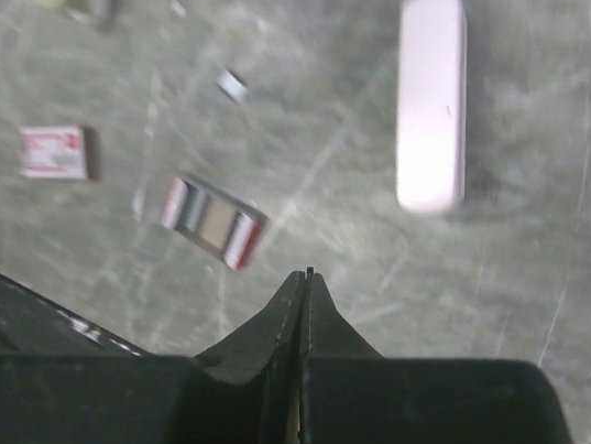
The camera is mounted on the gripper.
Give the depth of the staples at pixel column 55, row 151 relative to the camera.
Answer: about 34.1 cm
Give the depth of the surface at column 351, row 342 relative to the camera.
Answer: about 8.4 cm
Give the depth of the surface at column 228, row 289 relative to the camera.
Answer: about 30.9 cm
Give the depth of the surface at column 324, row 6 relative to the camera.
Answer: about 24.9 cm
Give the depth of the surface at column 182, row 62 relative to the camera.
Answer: about 29.5 cm
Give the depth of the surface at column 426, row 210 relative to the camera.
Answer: about 19.3 cm
